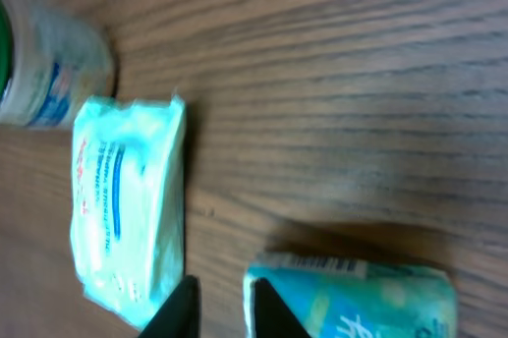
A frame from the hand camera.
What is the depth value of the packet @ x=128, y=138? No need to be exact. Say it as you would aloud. sixteen centimetres
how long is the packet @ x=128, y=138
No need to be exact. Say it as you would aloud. twelve centimetres
